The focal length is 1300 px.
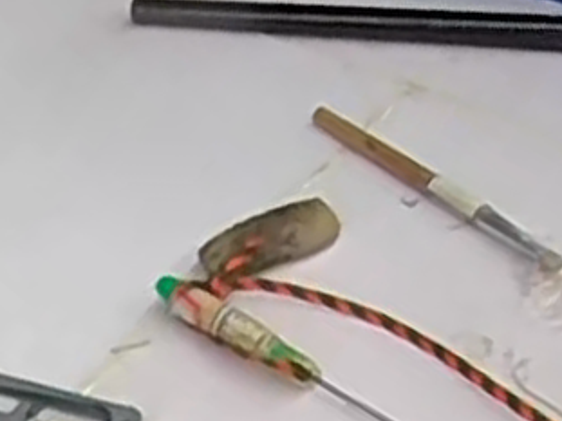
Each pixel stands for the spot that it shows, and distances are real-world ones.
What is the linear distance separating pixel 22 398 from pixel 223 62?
0.208 m

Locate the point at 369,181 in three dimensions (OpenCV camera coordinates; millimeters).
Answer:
(34, -11, 503)

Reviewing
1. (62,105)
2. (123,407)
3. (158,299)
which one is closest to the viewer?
(123,407)

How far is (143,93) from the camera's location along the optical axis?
0.570 m

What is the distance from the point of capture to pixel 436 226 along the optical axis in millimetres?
486

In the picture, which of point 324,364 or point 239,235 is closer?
point 324,364

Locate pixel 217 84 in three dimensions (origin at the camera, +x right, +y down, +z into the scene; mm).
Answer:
(-28, -56, 573)

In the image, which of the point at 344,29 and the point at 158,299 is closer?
the point at 158,299

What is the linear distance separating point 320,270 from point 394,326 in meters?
0.037

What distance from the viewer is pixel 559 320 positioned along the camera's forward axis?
1.462 ft

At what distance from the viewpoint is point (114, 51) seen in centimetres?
58.8

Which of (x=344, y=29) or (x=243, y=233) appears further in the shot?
(x=344, y=29)

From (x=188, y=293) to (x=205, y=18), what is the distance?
0.190 meters

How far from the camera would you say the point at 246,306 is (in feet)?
1.463

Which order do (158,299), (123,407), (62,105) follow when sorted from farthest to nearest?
(62,105), (158,299), (123,407)

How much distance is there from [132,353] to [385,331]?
0.086 m

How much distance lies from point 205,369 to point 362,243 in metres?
0.082

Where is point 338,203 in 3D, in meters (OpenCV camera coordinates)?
(0.022, -0.003, 0.493)

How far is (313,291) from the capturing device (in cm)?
45.6

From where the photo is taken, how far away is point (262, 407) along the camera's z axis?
0.418m

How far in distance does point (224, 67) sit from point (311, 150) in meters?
0.070

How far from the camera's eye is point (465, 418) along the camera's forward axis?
0.410 metres

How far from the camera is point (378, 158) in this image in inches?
20.32
